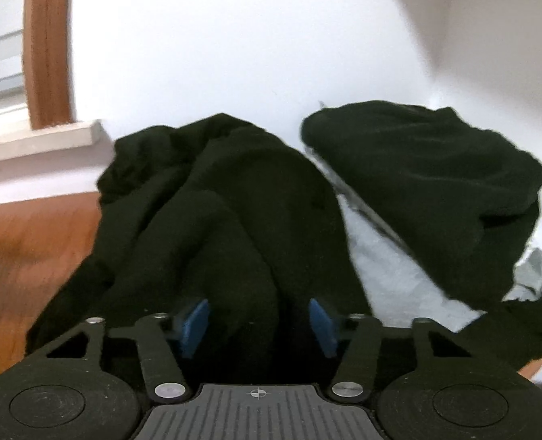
The spot at [429, 306] is at a depth of 21.9 centimeters.
The spot at [240, 124] is at a depth of 36.6 centimeters.
The spot at [157, 112] is at a depth of 35.6 centimeters.
The spot at [448, 275] is at a depth of 21.5 centimeters.
The spot at [416, 95] is at a depth of 44.4 centimeters.
The spot at [255, 136] is at a depth of 32.8 centimeters.
In camera coordinates, the spot at [494, 198] has a depth of 24.2 centimeters.
